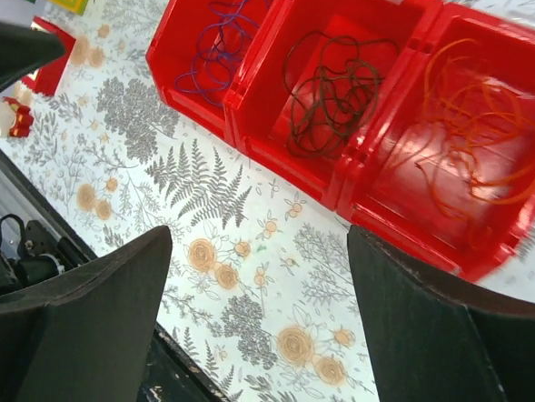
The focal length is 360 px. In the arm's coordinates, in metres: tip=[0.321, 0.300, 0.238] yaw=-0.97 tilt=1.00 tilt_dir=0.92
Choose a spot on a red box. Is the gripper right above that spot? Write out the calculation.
Red box: at (391, 204)
Spot straight below the gripper: (360, 218)
Gap right in the picture ≈ 0.029 m
Gap up in the picture ≈ 0.014 m
Picture right, in the arm's axes = (cos(yaw), sin(yaw)) = (cos(-0.97), sin(-0.97)) = (0.565, -0.825)
Picture up, in the arm's axes = (-sin(yaw), cos(yaw)) = (0.825, 0.565)
Move = gap right · picture right + gap up · picture up = 0.029 · (0.565, -0.825) + 0.014 · (0.825, 0.565) = (0.028, -0.016) m
Target = tip + move = (0.321, 0.300) + (0.028, -0.016) = (0.349, 0.284) m
Length of the move = √(0.028² + (-0.016)²) = 0.032 m
Lined up (within 0.02 m)? 0.032 ≥ 0.02, so no
